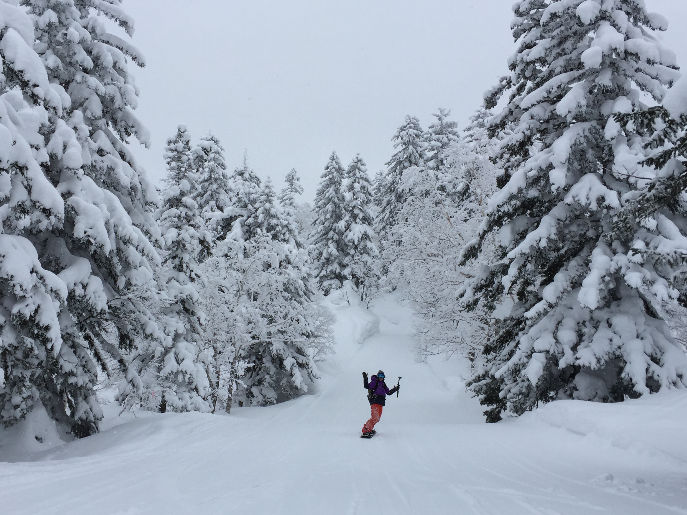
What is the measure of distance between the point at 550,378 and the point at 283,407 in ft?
54.9

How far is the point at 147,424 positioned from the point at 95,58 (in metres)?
8.86

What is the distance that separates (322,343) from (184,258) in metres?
12.3

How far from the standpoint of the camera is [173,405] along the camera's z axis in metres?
15.2

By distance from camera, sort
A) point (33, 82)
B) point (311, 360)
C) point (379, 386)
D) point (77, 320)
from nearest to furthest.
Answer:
point (33, 82) → point (77, 320) → point (379, 386) → point (311, 360)

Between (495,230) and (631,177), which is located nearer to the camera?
(631,177)

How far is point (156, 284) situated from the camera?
42.3 feet

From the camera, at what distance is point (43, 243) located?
962 cm

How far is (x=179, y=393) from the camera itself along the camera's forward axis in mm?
16086

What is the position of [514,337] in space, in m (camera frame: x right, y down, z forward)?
(4.43, 2.11, 12.28)

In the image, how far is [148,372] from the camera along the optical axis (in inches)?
622

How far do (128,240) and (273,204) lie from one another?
1991 cm

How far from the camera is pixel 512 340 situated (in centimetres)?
1222

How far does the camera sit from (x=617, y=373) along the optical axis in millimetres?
10942

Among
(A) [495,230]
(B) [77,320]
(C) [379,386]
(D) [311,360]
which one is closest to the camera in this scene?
(B) [77,320]

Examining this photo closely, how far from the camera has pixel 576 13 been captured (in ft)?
37.1

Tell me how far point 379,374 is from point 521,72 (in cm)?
895

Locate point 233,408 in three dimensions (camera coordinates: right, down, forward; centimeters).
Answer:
(-640, 877, 2602)

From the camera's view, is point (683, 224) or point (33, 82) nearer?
point (33, 82)

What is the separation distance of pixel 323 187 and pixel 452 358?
21213 mm

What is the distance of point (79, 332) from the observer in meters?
10.0

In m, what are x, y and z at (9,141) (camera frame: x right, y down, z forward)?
(-4.65, -1.61, 6.21)
